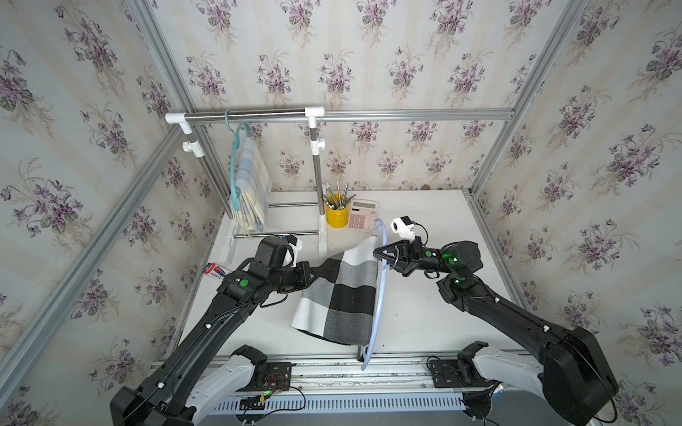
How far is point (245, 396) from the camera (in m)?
0.723
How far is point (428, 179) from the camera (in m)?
1.239
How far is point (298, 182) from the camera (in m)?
1.237
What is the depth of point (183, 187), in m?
0.942
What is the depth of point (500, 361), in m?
0.577
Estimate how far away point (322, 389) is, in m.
0.734
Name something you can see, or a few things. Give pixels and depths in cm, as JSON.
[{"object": "blue cream plaid scarf", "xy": [254, 187], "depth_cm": 84.9}, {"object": "teal plastic hanger", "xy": [237, 191], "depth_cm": 77.5}, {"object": "bundle of pencils", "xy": [337, 200], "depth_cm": 106.9}]
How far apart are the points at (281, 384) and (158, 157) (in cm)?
75.2
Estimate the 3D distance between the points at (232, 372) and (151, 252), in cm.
45.8
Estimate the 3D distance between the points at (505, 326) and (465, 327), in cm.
36.6
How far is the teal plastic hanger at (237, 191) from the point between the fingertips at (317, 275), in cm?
34.5
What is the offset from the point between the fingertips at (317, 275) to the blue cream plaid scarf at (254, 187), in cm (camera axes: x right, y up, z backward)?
-21.7, 26.3, -10.2
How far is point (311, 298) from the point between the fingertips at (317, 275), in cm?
7.0
